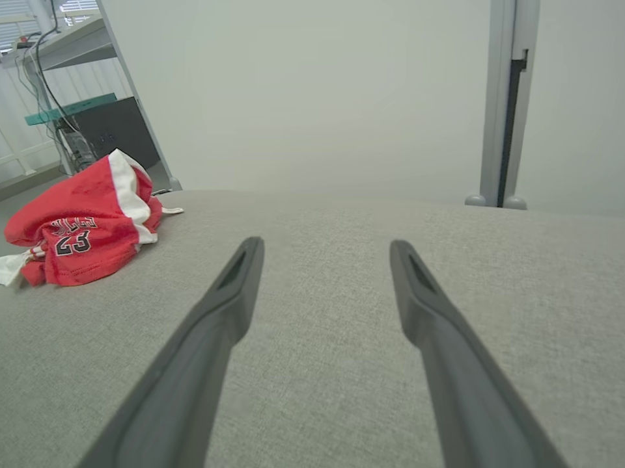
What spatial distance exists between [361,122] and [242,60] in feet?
1.055

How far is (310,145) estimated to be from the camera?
0.762m

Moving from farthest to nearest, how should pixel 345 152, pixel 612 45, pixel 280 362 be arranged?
pixel 345 152
pixel 612 45
pixel 280 362

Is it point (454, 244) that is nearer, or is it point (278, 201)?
point (454, 244)

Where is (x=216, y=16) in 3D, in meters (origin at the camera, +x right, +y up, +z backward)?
(-0.216, 0.491, -0.714)

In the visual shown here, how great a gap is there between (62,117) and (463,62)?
1992mm

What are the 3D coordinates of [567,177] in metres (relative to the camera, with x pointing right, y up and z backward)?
(0.442, 0.098, -0.518)

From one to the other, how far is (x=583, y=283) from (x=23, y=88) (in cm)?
338.7

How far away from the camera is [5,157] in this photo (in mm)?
2347

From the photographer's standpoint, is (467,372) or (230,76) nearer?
(467,372)

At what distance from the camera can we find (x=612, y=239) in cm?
26.4

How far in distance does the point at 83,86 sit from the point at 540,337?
3.173 metres

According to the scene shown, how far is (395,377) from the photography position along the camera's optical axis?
19.1 centimetres

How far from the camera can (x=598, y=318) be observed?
0.633 feet

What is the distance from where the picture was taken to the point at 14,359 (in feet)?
0.955

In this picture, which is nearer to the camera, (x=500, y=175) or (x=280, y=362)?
(x=280, y=362)

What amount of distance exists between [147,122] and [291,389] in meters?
1.087

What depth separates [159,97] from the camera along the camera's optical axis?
3.121ft

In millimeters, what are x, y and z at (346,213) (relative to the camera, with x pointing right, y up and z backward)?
(42, 26, -395)

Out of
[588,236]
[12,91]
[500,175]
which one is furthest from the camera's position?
[12,91]

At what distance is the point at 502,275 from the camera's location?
244mm

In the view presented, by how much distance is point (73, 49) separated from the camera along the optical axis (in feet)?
4.162

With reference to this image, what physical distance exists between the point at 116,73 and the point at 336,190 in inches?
105.81
